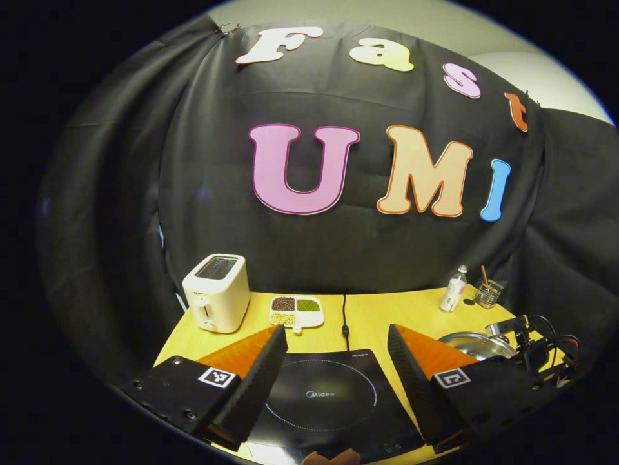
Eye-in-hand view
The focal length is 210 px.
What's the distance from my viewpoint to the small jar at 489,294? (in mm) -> 500
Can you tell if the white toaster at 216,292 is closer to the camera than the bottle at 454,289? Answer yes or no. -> Yes.
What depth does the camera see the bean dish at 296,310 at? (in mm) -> 570
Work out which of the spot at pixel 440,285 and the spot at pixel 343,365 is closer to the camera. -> spot at pixel 343,365
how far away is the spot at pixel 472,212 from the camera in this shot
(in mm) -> 577
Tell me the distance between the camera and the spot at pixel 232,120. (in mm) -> 509
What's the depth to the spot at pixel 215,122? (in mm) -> 510
